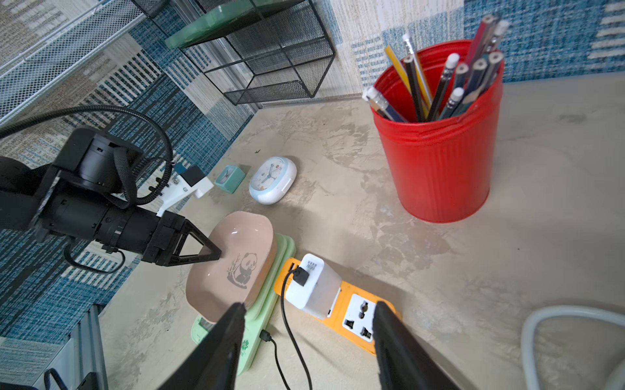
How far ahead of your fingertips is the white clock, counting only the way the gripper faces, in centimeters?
34.5 centimetres
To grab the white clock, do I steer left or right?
Left
